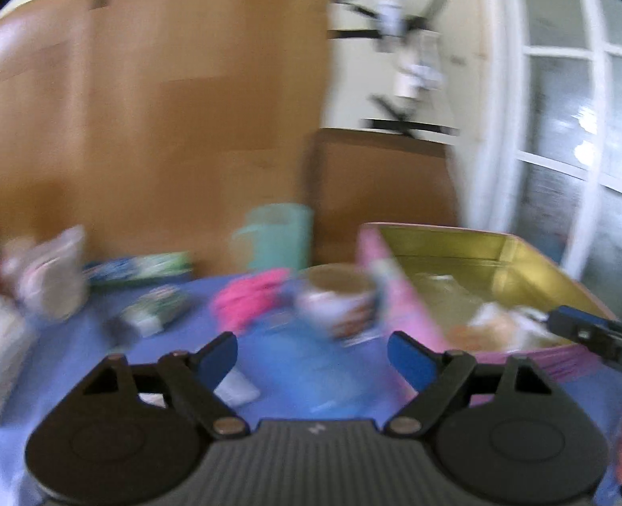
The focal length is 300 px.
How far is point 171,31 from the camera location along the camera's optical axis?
327 millimetres

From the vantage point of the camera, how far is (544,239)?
0.519 metres

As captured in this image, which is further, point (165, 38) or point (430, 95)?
point (430, 95)

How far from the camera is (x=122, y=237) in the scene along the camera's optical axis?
1.418ft

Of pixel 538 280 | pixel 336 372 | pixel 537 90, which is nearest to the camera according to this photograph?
pixel 336 372

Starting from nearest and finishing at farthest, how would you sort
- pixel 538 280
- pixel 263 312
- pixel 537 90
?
pixel 263 312 < pixel 538 280 < pixel 537 90

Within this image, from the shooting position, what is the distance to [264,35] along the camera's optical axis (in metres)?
0.377

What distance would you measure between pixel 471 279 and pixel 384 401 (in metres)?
0.316

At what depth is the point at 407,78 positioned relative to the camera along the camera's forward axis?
1.479 feet

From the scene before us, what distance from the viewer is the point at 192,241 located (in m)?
0.477

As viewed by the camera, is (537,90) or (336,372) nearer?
(336,372)

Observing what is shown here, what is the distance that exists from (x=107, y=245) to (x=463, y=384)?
1.747ft

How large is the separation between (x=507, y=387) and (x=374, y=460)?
4.9 centimetres

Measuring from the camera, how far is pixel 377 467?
0.134 feet

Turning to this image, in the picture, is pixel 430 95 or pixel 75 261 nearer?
pixel 75 261

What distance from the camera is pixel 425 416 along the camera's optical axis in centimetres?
5.7

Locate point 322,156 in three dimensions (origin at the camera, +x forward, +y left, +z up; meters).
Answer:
(0.477, -0.019, 0.161)

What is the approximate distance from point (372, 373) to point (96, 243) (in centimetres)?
47.6

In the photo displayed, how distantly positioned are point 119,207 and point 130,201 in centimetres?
2.4

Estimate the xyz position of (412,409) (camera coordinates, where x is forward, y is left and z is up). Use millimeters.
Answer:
(60, -24, -37)

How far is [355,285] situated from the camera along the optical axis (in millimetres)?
324

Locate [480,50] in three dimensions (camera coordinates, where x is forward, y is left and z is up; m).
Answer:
(0.508, -0.405, 0.498)

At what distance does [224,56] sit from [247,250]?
312 millimetres
